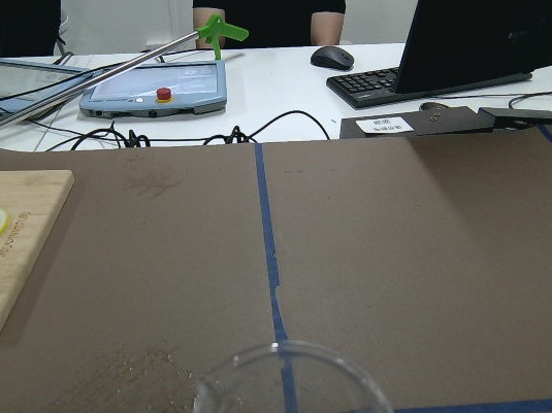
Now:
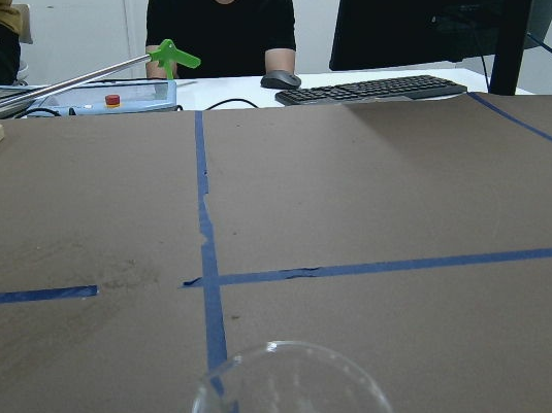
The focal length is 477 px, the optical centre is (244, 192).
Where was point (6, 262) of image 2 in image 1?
[106, 381]
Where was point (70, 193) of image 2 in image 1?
[149, 277]
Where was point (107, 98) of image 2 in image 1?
[159, 93]
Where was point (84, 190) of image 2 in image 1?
[161, 273]
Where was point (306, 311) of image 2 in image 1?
out of view
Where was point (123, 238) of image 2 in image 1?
[206, 352]
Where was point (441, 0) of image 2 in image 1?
[520, 17]
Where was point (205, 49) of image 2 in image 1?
[253, 14]
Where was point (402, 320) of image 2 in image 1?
out of view
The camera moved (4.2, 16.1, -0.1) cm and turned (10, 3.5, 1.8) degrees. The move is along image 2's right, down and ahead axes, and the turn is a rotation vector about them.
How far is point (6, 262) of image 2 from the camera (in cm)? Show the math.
In image 1: (106, 381)
Lens distortion: small
Without the rotation = (106, 381) rotated by (-10, -3.5, -1.8) degrees = (67, 496)
Disparity in y = 496 - 262 = 234 px
Pixels from centre = 496 - 192 = 304 px
Depth = (focal length * move down - pixels from centre * move ahead) / disparity = (477 * 16.1 - 304 * (-0.1)) / 234 = (7679.7 - (-30.4)) / 234 = 7710.1 / 234 = 32.9 cm
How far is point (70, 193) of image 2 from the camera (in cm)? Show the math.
In image 1: (149, 277)
Lens distortion: small
Without the rotation = (149, 277) rotated by (-10, -3.5, -1.8) degrees = (117, 372)
Disparity in y = 372 - 193 = 179 px
Pixels from centre = 372 - 192 = 180 px
Depth = (focal length * move down - pixels from centre * move ahead) / disparity = (477 * 16.1 - 180 * (-0.1)) / 179 = (7679.7 - (-18)) / 179 = 7697.7 / 179 = 43.0 cm
